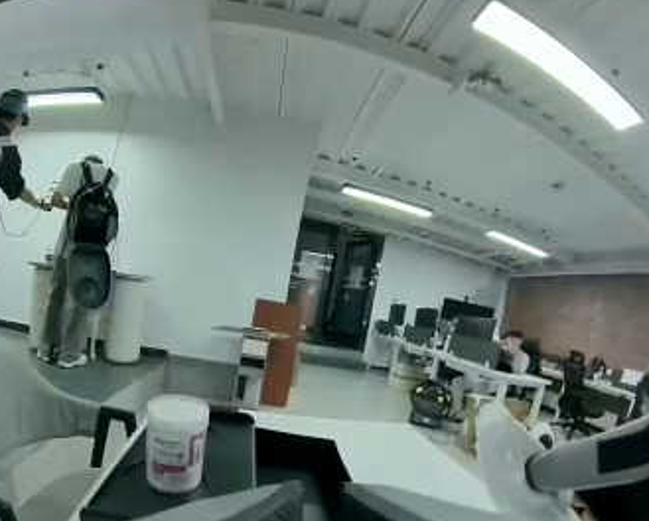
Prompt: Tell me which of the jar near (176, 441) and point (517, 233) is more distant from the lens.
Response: point (517, 233)

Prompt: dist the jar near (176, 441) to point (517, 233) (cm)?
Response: It comes to 538cm.

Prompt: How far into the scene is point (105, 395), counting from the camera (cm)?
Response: 144cm or so.

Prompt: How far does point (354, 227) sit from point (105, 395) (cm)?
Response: They're about 435cm apart.

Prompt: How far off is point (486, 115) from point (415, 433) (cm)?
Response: About 277cm.

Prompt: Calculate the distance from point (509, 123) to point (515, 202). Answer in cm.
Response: It's about 197cm.

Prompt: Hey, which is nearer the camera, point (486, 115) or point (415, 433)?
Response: point (415, 433)

